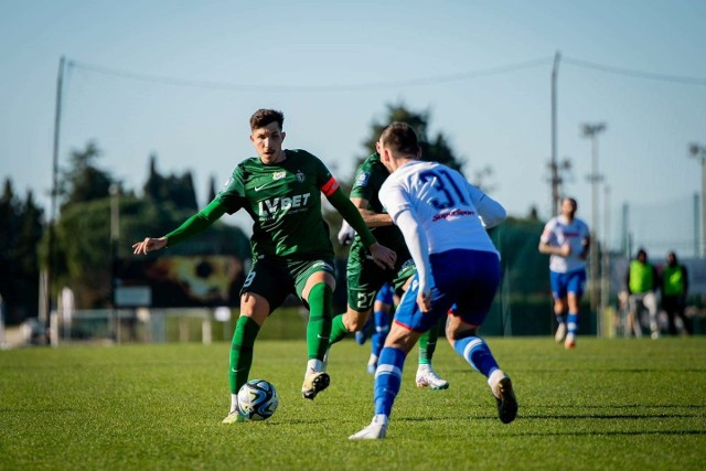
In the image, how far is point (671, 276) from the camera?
26141 millimetres

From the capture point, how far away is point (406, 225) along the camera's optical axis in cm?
644

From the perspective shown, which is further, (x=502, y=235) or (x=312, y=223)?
(x=502, y=235)

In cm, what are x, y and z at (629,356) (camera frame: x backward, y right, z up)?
(-1553, 389, -171)

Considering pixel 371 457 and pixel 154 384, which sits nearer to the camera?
pixel 371 457

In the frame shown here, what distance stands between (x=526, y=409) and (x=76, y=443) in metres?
3.39

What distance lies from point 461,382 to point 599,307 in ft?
70.1

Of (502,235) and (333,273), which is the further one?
(502,235)

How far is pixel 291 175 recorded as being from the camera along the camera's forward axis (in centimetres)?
826

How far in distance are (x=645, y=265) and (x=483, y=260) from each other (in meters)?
20.5

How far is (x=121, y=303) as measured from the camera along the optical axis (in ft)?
96.9

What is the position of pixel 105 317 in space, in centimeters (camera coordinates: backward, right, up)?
(-4369, -980, -323)

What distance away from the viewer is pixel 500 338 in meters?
28.1

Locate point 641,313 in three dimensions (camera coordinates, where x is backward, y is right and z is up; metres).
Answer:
(-33.94, 8.87, -2.41)

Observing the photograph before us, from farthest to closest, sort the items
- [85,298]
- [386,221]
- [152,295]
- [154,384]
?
1. [85,298]
2. [152,295]
3. [154,384]
4. [386,221]

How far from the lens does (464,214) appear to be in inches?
266

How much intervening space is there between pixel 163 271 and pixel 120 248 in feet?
60.7

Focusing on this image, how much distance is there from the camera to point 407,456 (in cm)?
595

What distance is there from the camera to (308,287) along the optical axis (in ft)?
26.8

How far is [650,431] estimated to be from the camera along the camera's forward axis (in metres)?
6.95

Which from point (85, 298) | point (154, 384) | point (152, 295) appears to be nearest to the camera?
point (154, 384)

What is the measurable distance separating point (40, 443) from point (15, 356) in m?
14.0

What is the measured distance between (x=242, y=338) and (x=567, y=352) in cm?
973
